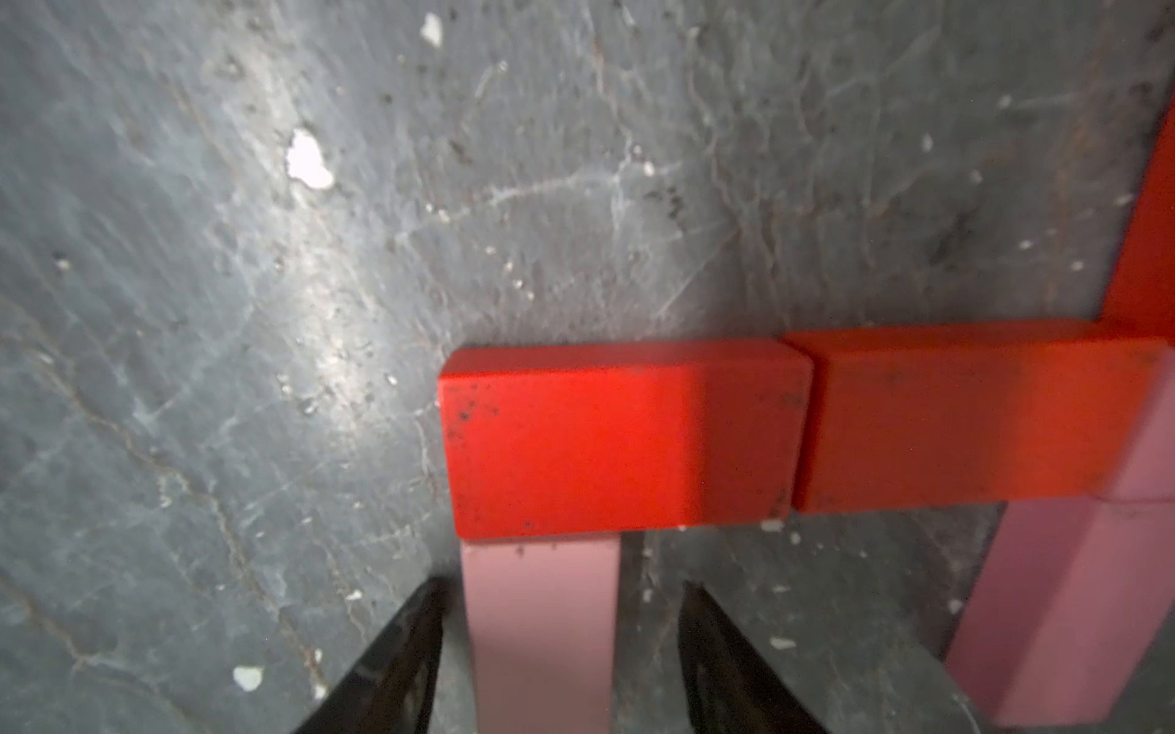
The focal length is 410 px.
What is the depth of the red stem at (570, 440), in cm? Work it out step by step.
Physical span ~ 6.0 cm
Opposite edges: (444, 445), (802, 432)
Span in pixels = sqrt((802 - 444)**2 + (445 - 432)**2) = 358 px
Depth = focal length * physical span / span in pixels = 410 * 6.0 / 358 = 6.9 cm
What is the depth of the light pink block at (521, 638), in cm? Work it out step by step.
Physical span ~ 2.9 cm
Opposite edges: (470, 642), (615, 633)
Span in pixels = sqrt((615 - 470)**2 + (642 - 633)**2) = 145 px
Depth = focal length * physical span / span in pixels = 410 * 2.9 / 145 = 8.2 cm
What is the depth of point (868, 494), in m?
0.076
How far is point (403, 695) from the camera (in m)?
0.073
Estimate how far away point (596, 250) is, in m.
0.074
